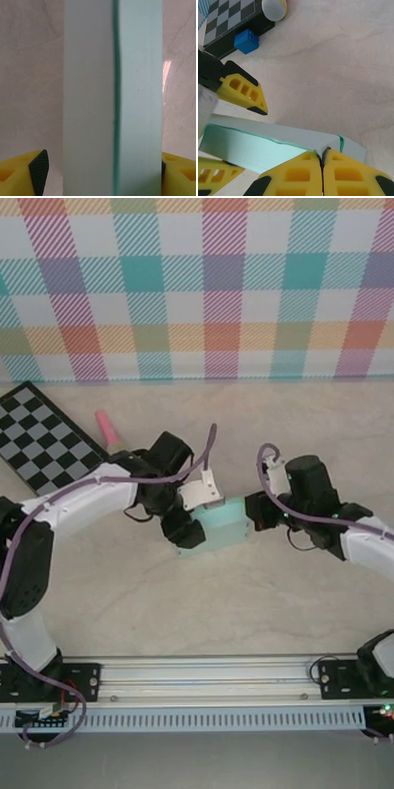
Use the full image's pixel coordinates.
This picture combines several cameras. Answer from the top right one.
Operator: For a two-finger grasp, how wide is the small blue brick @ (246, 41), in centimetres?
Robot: I'd put it at 5.2 cm.
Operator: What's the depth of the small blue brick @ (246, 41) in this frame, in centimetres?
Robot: 33.7 cm from the camera.
